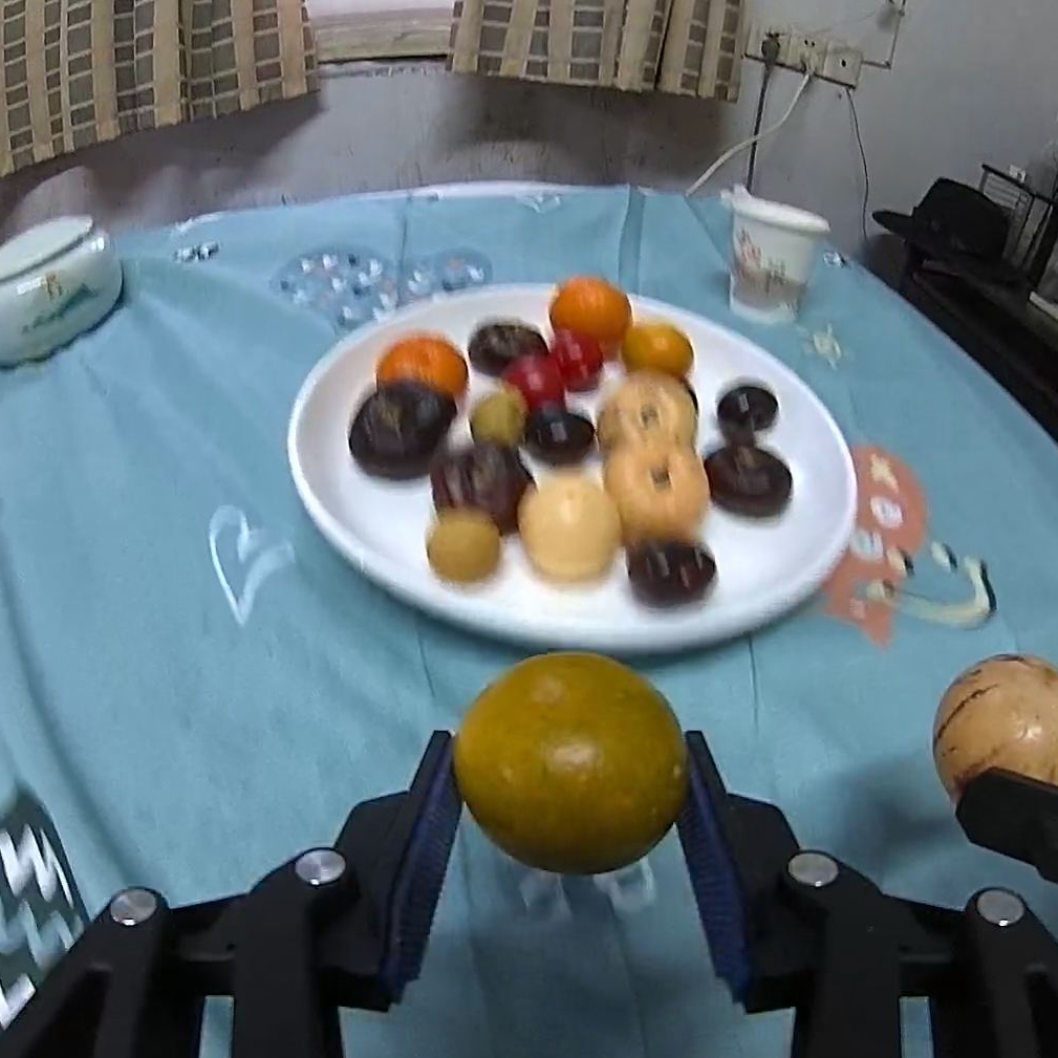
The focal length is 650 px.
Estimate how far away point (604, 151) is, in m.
0.957
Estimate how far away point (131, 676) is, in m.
0.201
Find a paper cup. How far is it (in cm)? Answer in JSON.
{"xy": [774, 251], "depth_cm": 38.6}
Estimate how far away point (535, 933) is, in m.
0.167
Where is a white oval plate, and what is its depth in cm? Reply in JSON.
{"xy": [795, 566], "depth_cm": 24.3}
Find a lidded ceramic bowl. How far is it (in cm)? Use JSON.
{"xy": [49, 285], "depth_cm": 31.6}
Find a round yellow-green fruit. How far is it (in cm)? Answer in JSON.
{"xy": [569, 760], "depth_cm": 9.4}
